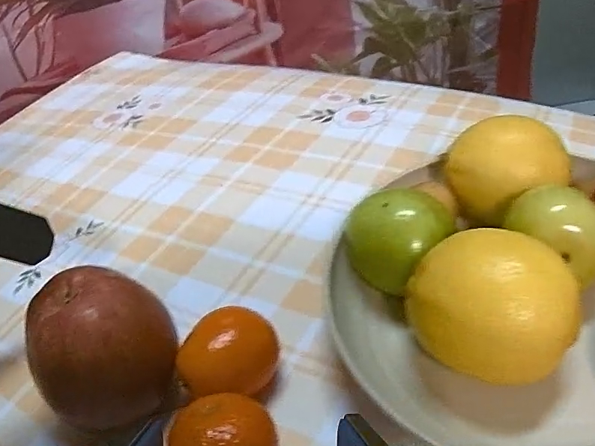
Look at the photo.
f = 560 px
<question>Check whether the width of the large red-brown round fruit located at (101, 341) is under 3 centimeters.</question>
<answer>No.</answer>
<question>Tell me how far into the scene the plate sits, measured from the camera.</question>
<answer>17.7 centimeters.</answer>
